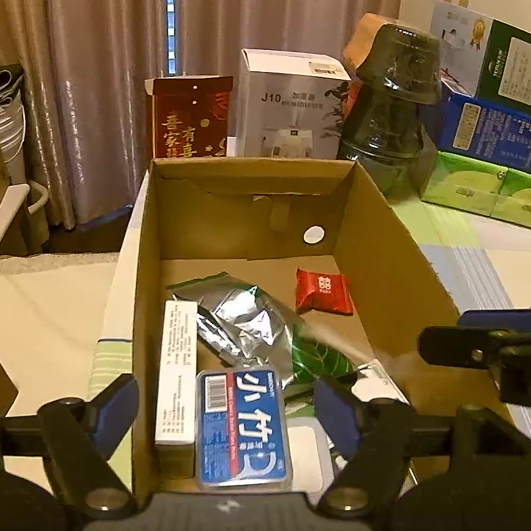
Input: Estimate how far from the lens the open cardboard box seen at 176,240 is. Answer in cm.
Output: That's 44.7 cm.
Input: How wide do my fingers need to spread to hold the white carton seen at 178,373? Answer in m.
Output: Close to 0.025 m.
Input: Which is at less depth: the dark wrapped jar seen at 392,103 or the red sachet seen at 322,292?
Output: I'd say the red sachet.
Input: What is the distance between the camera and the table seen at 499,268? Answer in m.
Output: 0.491 m.
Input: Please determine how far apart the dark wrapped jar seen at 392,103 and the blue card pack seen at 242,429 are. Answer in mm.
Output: Looks like 458 mm.
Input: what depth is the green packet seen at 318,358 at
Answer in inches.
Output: Maybe 12.3 in.
